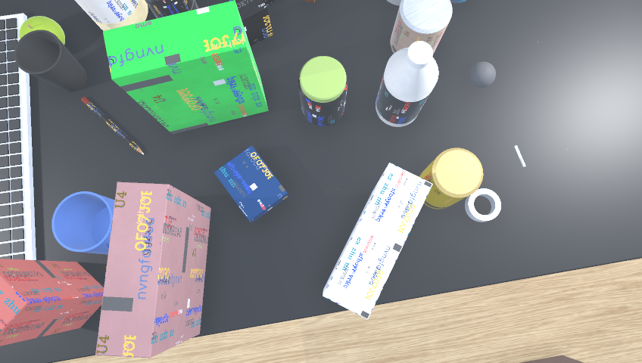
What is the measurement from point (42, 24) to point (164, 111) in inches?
10.33

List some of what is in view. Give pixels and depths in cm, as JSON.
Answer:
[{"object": "can", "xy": [420, 23], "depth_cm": 68.2}, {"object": "cup", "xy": [44, 54], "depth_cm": 74.3}]

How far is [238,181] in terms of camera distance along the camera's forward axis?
0.725 metres

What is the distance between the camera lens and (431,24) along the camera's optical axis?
2.236ft

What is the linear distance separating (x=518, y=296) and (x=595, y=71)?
0.802 m

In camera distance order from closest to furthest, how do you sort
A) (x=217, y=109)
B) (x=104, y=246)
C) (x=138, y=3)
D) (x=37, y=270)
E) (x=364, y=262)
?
1. (x=364, y=262)
2. (x=37, y=270)
3. (x=104, y=246)
4. (x=217, y=109)
5. (x=138, y=3)

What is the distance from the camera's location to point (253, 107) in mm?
743

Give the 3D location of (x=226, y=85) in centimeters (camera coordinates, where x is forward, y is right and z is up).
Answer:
(64.2, -12.3, 12.6)

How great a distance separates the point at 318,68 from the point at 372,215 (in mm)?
233

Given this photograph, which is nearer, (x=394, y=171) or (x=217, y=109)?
(x=394, y=171)

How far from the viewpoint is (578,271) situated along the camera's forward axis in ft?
4.617

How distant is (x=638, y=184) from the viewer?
74.9 cm

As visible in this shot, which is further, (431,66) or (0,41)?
(0,41)

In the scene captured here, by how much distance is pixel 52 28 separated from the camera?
2.471 feet

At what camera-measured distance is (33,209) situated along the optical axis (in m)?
0.746

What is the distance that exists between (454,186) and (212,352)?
1003 millimetres

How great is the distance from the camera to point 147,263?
0.529 meters

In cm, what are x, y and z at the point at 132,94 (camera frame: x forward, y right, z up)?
(60.0, -23.1, 10.6)
